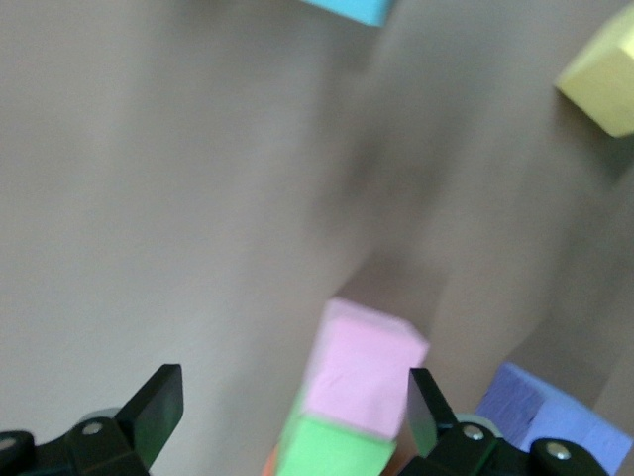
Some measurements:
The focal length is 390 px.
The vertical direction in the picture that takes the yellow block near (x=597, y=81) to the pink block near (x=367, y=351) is down.
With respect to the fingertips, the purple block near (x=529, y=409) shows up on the right side of the frame.
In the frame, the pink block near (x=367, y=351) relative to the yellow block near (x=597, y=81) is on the left.
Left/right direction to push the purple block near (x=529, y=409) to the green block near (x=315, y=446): left.
